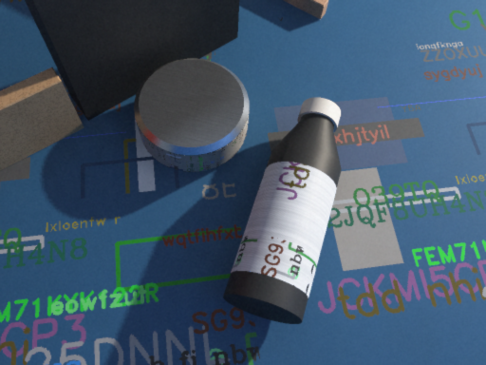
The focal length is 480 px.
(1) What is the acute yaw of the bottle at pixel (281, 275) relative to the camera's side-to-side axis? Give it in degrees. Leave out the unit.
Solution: 72
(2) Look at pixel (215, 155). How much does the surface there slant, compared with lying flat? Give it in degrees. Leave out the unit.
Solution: 89
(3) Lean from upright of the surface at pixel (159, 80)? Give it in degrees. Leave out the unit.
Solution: 90
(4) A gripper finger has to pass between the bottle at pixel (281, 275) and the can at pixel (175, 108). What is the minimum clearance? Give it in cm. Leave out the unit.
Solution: 2.6
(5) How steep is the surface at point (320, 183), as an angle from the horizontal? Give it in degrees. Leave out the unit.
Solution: 30
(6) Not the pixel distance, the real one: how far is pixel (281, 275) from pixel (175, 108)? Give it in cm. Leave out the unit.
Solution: 14.5
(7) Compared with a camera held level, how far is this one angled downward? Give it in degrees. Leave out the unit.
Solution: 65
